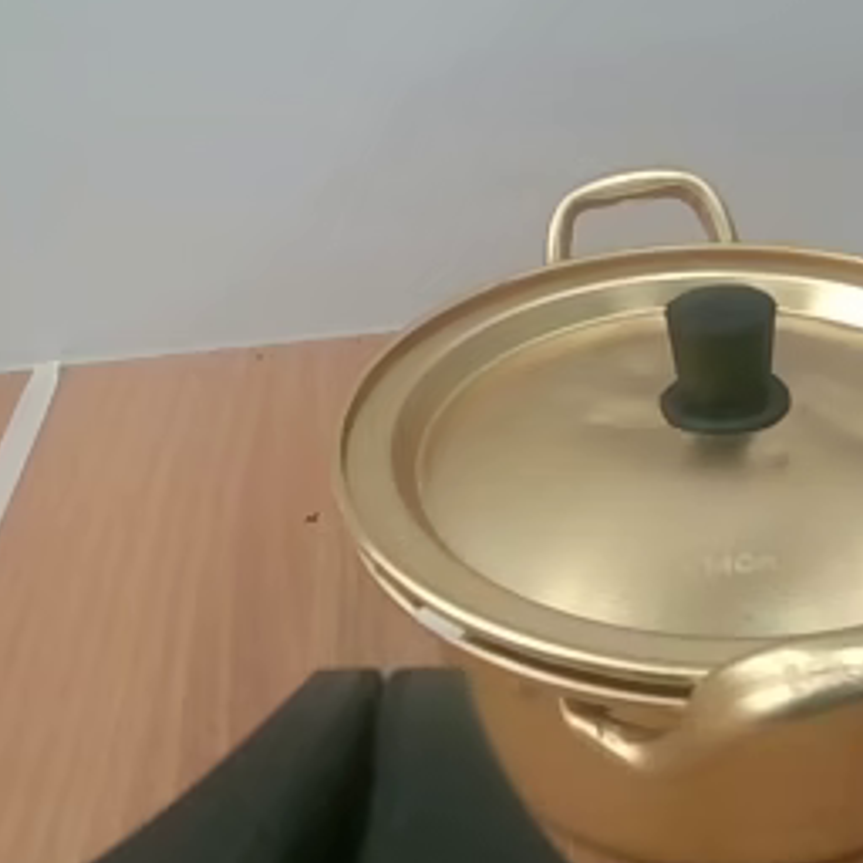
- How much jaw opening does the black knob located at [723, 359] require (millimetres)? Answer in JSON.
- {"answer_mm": 21}
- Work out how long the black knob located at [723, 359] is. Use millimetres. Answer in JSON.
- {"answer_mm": 32}
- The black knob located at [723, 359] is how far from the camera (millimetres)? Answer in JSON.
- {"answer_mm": 271}
